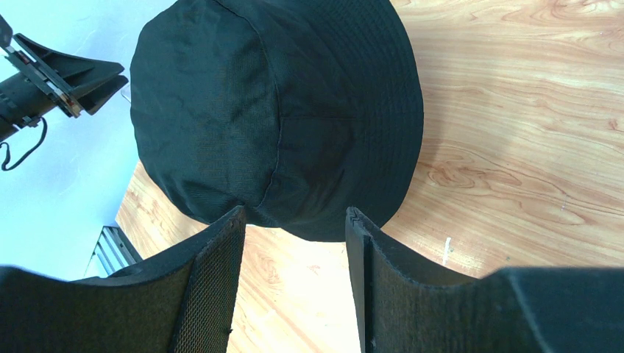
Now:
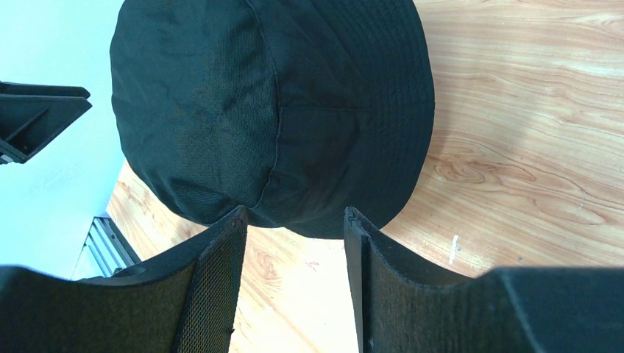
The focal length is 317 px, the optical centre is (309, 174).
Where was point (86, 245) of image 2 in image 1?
[95, 253]
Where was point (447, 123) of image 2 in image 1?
[439, 132]
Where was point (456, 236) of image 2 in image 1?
[449, 238]
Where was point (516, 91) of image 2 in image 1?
[502, 102]
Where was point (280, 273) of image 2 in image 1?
[283, 276]
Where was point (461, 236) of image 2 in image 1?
[453, 238]
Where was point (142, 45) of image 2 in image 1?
[160, 64]
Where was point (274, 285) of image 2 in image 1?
[277, 289]
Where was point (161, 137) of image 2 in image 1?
[176, 144]
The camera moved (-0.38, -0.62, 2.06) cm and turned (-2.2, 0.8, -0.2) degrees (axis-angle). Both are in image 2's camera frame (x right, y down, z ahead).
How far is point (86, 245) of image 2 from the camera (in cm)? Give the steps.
In image 1: (95, 253)
Lens distortion: small
Corrected for the turn = (95, 253) rotated by (2.2, -0.8, 0.2) degrees = (90, 240)
Disparity in y = 240 - 245 = -5 px, too small to triangulate
Estimated depth ≈ 78.2 cm
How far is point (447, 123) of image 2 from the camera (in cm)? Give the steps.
In image 1: (439, 132)
Lens distortion: small
Corrected for the turn = (439, 132) rotated by (2.2, -0.8, 0.2) degrees = (435, 120)
Disparity in x = 435 - 447 = -12 px
Pixels from centre = 435 - 309 = 126 px
Depth = (focal length · move right - pixels from centre · move ahead) / disparity = (317 · (-0.38) - 126 · 2.06) / (-12) = (-120.46 - 259.56) / (-12) = -380.02 / (-12) = 31.7 cm
